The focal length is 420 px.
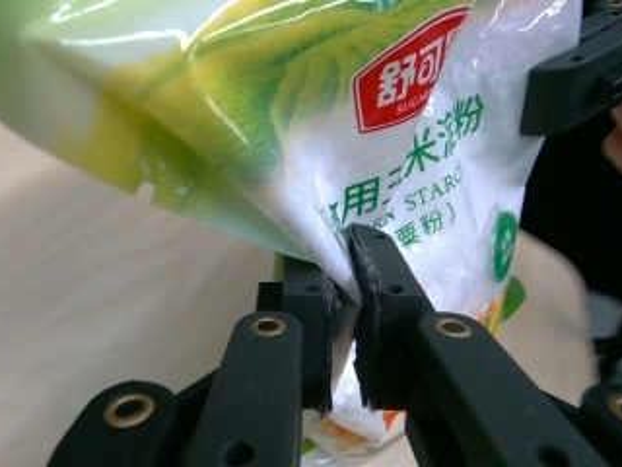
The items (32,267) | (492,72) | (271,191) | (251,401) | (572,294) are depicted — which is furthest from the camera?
(572,294)

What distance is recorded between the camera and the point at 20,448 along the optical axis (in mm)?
127

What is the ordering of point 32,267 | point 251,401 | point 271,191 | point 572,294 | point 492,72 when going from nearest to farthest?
point 251,401 → point 271,191 → point 492,72 → point 32,267 → point 572,294

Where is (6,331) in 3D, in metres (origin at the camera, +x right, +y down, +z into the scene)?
(-0.110, 0.035, 0.147)

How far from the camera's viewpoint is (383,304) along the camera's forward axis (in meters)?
0.07

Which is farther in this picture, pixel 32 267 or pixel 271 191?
pixel 32 267

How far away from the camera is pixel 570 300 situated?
0.31 meters

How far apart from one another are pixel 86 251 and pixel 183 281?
43mm

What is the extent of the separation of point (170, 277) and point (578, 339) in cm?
26.6

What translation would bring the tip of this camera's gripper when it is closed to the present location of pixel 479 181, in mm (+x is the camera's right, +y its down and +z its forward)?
(43, -22, 10)

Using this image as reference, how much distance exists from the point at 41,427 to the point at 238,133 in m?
0.13

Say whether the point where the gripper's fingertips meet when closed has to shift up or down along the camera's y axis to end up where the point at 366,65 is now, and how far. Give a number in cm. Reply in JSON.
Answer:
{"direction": "up", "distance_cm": 3.9}

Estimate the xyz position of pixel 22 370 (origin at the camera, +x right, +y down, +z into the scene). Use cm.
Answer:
(-10.0, 4.7, 14.1)

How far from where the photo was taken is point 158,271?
189mm

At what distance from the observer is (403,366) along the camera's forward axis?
0.08m

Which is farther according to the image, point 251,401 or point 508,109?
point 508,109

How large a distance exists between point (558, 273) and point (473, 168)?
26.5cm

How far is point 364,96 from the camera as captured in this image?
0.08 meters

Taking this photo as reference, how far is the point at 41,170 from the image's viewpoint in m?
0.20

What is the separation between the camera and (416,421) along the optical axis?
0.248 feet

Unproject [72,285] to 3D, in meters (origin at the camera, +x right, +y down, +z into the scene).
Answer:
(-0.097, 0.021, 0.169)

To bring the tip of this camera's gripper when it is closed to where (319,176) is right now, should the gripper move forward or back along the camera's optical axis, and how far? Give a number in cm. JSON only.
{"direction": "back", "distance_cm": 2.5}

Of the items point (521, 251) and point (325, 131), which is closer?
point (325, 131)

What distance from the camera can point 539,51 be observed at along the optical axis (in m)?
0.12

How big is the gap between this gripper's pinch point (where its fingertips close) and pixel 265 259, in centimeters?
11.0
